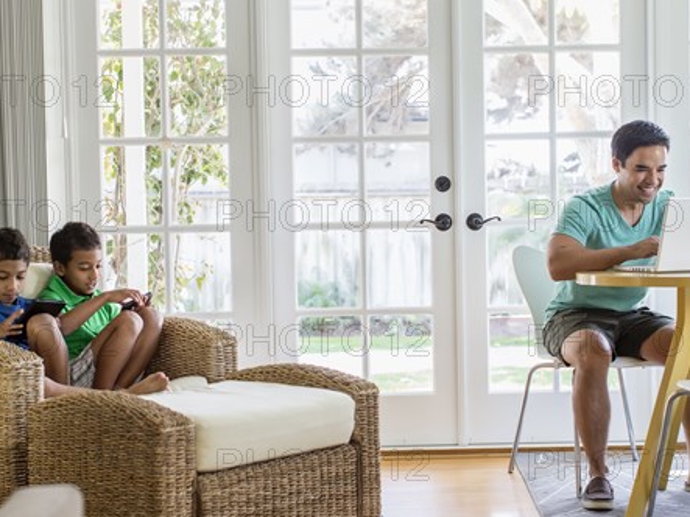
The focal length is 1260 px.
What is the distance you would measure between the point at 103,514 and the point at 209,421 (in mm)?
345

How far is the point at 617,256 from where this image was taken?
3.72 meters

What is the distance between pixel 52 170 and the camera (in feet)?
14.6

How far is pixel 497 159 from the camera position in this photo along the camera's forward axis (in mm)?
4677

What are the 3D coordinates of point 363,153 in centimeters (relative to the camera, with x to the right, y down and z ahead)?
(7, -39, 464)

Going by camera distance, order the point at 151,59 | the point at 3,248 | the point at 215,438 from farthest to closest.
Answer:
the point at 151,59 → the point at 3,248 → the point at 215,438

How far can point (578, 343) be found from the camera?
3897 mm

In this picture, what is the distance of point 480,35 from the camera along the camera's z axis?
4.65m

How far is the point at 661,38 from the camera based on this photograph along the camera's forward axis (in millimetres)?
4627

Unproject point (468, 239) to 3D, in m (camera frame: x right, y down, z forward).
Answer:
(0.46, -0.07, 4.66)

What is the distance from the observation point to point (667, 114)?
464cm

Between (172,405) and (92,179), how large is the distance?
1.71 meters

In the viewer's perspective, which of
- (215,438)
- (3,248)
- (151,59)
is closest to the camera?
(215,438)

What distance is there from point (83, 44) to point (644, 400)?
2.46 meters

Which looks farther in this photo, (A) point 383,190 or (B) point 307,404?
(A) point 383,190

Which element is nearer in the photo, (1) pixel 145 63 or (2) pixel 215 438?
(2) pixel 215 438

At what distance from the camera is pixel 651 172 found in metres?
3.94

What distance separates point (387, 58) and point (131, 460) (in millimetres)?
2212

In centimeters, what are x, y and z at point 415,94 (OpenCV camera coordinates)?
(26, -61, 466)

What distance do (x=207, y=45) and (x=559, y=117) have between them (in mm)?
1319

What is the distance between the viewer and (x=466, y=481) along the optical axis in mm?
4227

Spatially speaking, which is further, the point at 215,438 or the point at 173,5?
the point at 173,5

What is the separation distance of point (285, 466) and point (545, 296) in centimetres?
154
